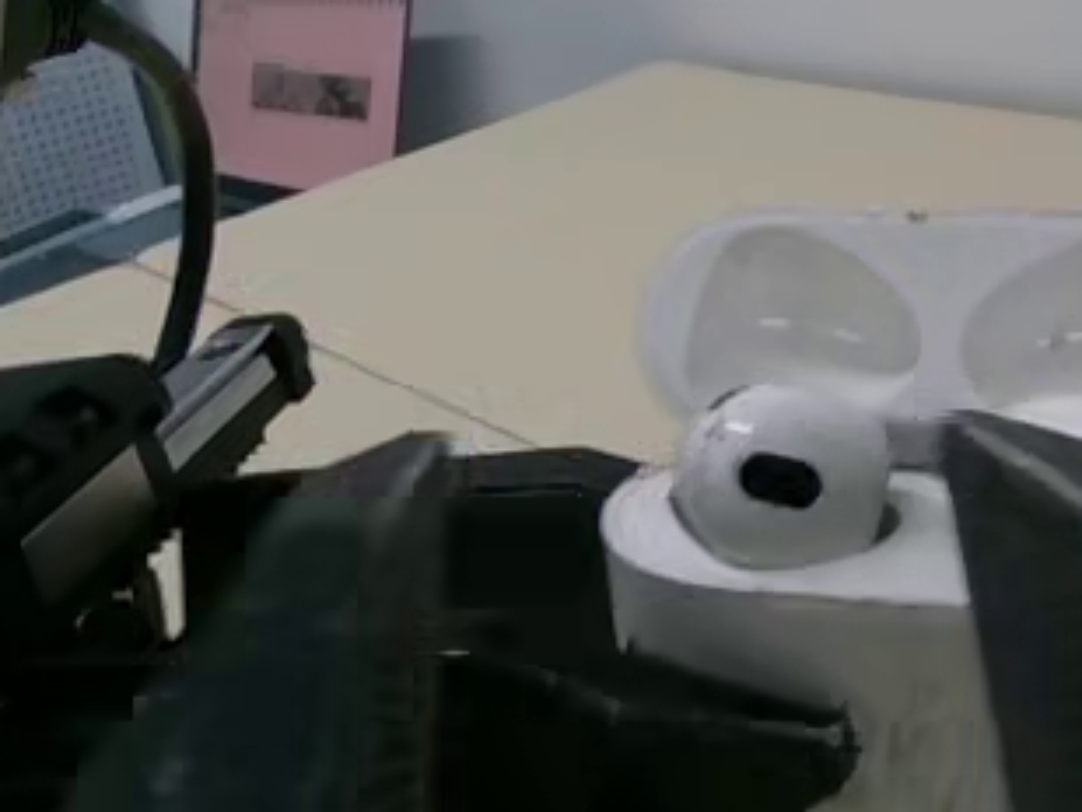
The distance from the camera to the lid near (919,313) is 0.122 m.
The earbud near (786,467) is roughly 0.018 m across.
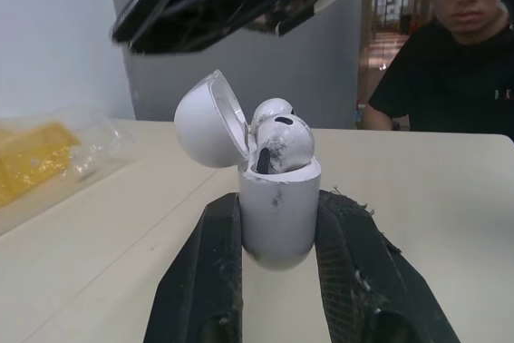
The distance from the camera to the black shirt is 0.843 m.
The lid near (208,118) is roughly 0.017 m across.
